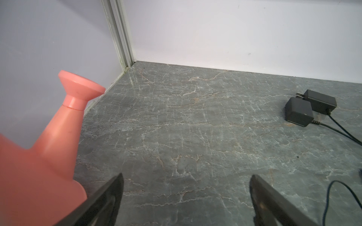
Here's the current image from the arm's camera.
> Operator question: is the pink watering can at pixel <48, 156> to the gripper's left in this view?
yes
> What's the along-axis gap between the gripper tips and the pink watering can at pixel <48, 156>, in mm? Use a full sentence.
For the fingertips to be even with the pink watering can at pixel <48, 156>, the arm must advance 31mm.
